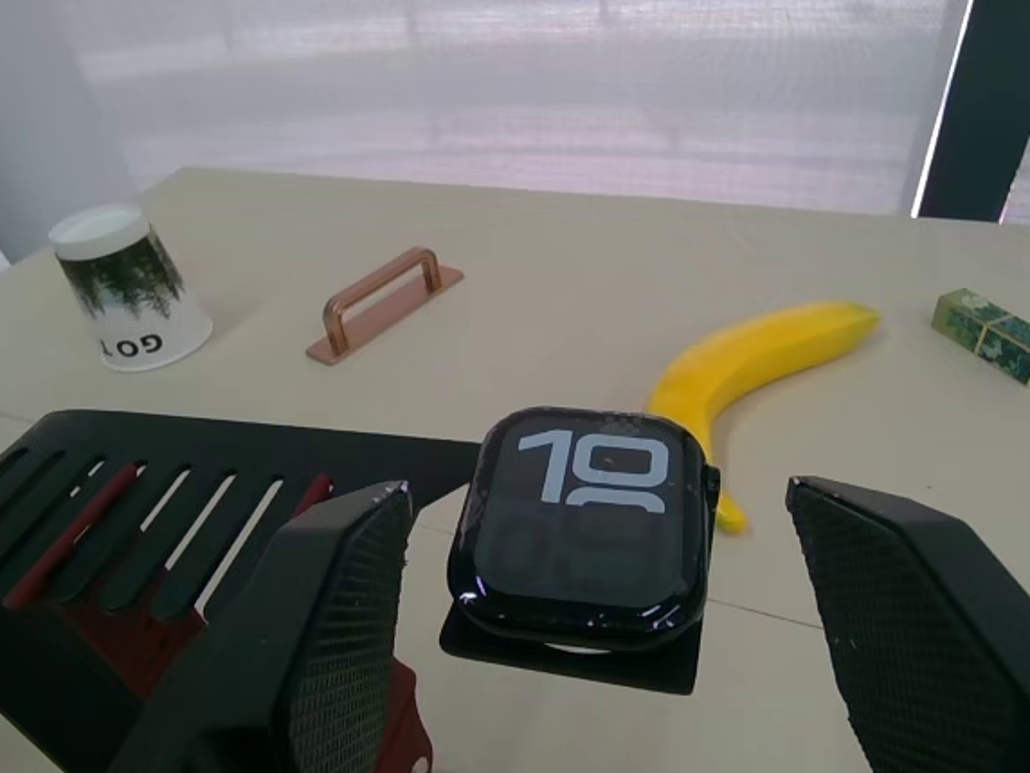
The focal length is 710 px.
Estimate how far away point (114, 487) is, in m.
0.141
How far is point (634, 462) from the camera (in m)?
0.107
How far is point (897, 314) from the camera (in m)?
0.443
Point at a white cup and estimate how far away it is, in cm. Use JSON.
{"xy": [128, 283], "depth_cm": 45.5}
